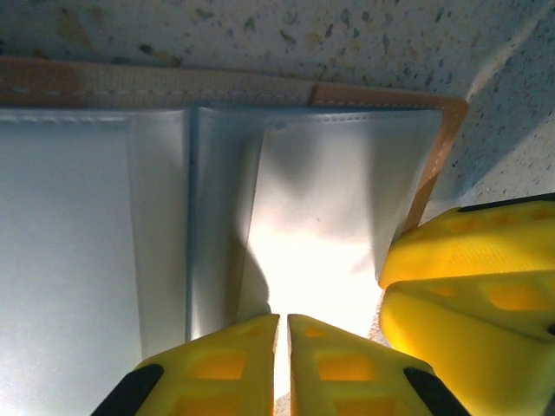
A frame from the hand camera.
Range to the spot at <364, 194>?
approx. 90 millimeters

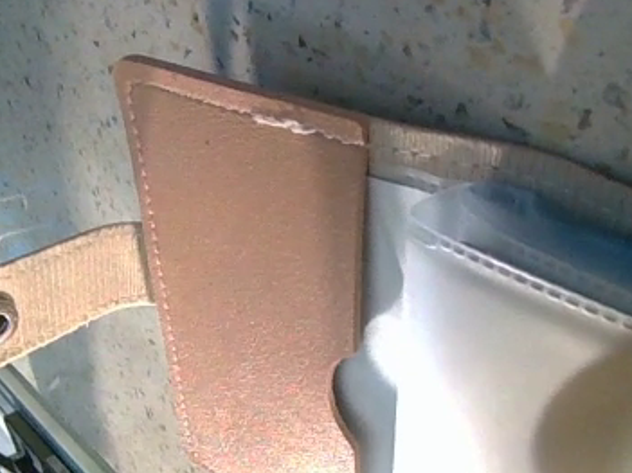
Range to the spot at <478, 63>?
approx. 93 millimeters

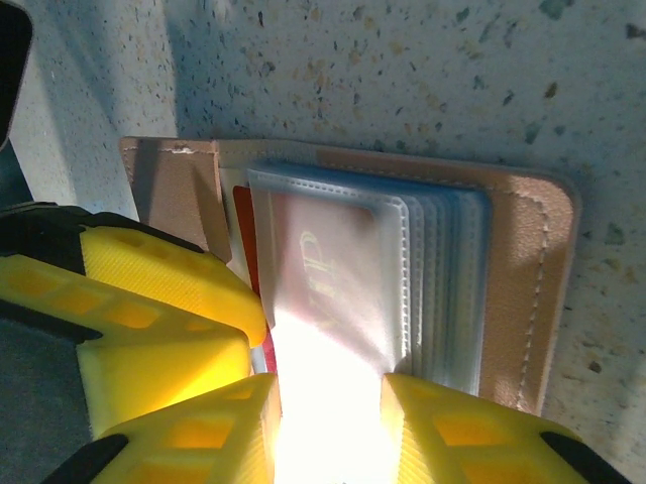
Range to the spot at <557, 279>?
approx. 69 millimeters

